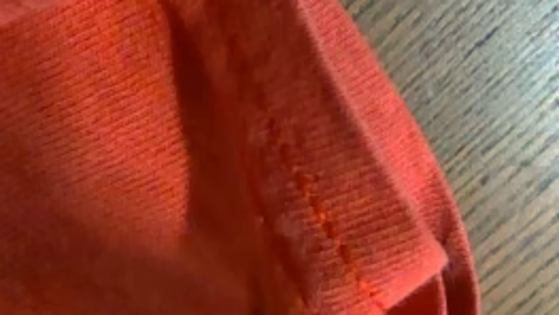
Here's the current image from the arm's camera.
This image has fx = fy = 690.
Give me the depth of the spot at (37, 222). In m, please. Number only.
0.09
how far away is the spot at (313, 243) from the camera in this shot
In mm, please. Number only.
86
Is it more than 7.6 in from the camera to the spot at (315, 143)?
No.
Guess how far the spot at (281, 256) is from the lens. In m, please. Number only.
0.09
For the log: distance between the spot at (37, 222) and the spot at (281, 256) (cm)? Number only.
3
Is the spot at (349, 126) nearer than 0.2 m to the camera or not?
Yes.
